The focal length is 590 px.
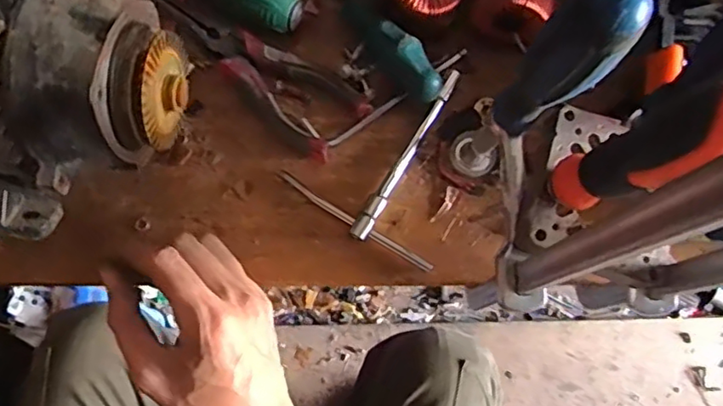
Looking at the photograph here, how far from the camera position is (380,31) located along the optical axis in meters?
0.390

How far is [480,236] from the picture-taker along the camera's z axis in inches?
15.07

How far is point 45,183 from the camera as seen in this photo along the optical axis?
0.958ft

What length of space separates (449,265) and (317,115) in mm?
131

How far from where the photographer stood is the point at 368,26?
0.393 metres

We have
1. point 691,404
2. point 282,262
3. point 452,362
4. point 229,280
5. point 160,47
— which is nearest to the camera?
point 160,47

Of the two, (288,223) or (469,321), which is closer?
(288,223)

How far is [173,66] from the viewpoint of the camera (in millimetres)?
309

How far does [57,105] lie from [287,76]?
0.161 metres

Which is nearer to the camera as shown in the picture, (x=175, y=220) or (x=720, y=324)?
(x=175, y=220)

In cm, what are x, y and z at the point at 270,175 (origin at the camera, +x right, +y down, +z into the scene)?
(-6.0, -1.7, 38.9)

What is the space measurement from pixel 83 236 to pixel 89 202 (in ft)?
0.073

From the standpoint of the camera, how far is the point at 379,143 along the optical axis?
1.297ft

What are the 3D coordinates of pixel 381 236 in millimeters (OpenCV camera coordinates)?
(12, 22, 375)

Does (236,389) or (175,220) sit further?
(175,220)

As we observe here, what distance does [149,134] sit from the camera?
296 mm

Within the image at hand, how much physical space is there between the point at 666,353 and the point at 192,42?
3.337 feet

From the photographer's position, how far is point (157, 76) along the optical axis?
0.971 ft

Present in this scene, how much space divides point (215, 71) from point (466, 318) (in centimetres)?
81.3

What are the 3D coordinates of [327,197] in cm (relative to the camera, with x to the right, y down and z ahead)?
(-2.2, -0.2, 38.3)

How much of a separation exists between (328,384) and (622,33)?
89.7cm

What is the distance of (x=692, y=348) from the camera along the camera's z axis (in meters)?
1.076

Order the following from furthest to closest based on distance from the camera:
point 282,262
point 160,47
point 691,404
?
1. point 691,404
2. point 282,262
3. point 160,47
